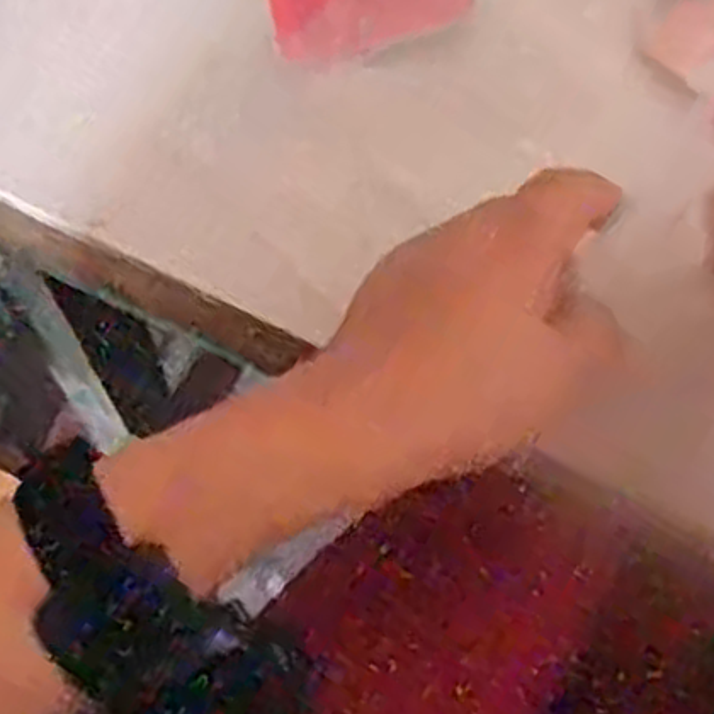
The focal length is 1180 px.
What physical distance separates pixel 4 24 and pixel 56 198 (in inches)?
2.92

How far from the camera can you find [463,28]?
1.425ft

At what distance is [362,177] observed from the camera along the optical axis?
1.405ft

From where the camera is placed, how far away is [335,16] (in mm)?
435

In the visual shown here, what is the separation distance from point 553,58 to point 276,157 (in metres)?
0.109

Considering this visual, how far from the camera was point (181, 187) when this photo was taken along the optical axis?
42.0 cm

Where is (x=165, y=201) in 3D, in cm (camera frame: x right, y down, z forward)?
(-6.8, -5.5, 41.8)

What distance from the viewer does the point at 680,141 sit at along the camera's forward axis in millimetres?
417

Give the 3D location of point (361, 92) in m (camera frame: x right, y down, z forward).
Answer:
(0.002, -0.098, 0.430)

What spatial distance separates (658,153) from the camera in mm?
417

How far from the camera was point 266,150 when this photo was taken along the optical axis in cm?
42.6

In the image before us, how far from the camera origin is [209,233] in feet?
1.386

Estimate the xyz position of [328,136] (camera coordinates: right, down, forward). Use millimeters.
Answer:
(-10, -81, 427)

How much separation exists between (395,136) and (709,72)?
0.118 metres

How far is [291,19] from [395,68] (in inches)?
1.70

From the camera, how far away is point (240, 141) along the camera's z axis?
1.393 feet

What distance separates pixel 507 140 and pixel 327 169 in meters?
0.067

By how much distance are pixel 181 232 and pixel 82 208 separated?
35mm
